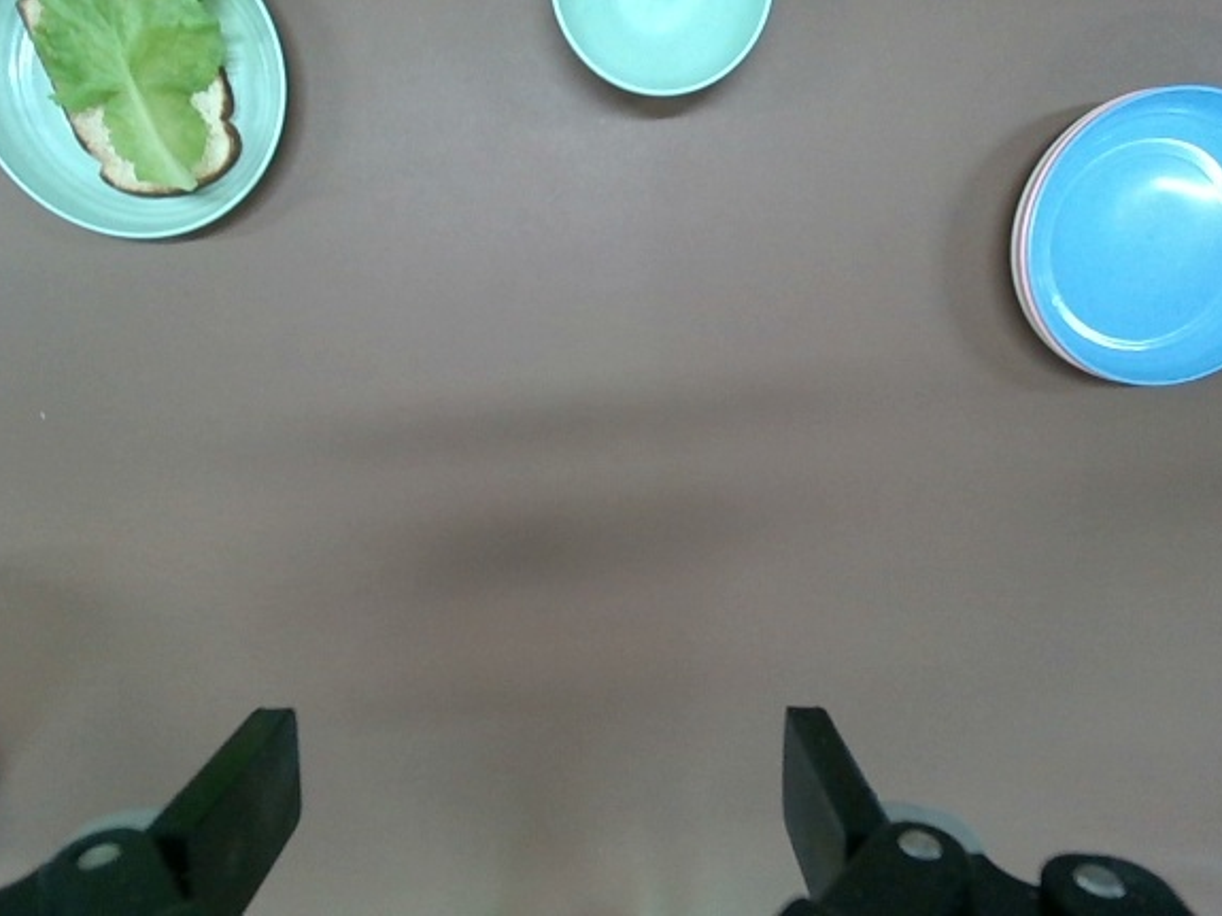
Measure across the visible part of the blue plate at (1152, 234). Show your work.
Real span ≈ 19.8 cm
Opposite edges: (1139, 92), (1139, 385)
Span in the image = 385 − 92 = 293 px
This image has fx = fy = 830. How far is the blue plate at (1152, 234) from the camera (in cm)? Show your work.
Depth = focal length × real span ÷ span in the image = 830 × 19.8 ÷ 293 = 56.1 cm
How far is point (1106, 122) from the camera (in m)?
0.55
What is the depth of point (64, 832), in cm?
65.0
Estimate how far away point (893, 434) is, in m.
0.60
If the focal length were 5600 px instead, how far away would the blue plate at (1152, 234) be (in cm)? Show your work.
Depth = focal length × real span ÷ span in the image = 5600 × 19.8 ÷ 293 = 378.4 cm
